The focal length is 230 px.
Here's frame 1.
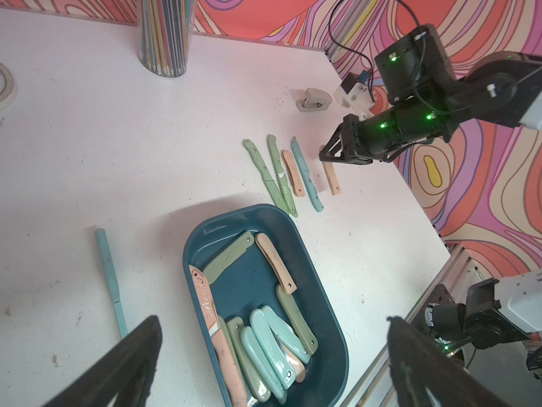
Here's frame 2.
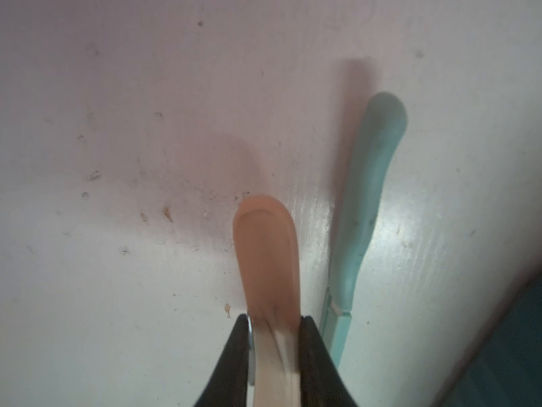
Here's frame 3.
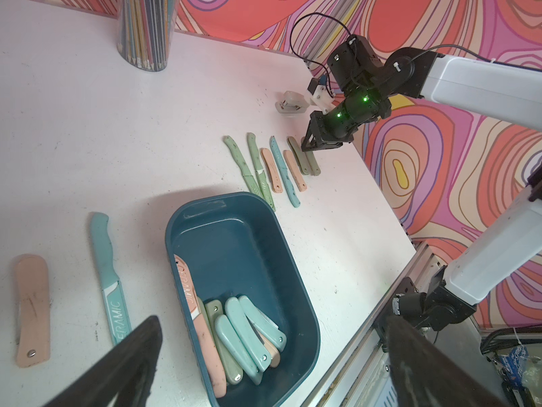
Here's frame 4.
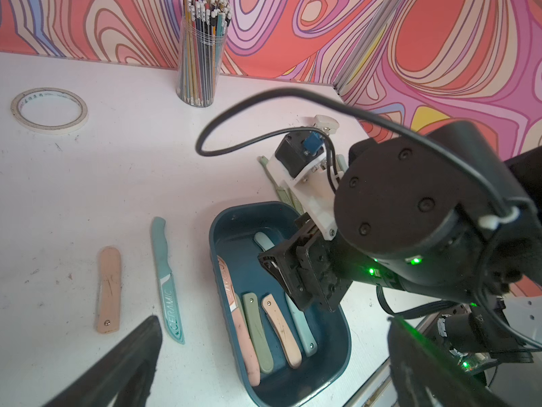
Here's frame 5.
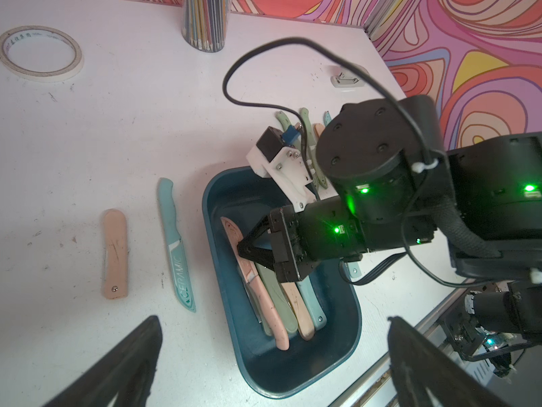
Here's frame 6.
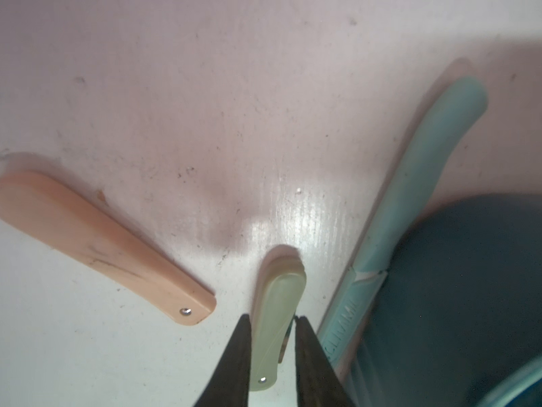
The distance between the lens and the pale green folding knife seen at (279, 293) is 11.8 centimeters.
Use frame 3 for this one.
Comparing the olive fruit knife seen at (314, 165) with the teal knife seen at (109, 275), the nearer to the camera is the teal knife.
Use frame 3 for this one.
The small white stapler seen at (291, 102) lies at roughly 57.3 centimeters from the camera.
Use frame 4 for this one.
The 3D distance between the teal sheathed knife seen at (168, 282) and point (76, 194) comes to 17.8 centimeters.
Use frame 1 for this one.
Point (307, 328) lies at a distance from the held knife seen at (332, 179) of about 28.4 centimeters.
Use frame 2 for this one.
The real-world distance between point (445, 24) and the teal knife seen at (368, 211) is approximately 6.2 centimeters.
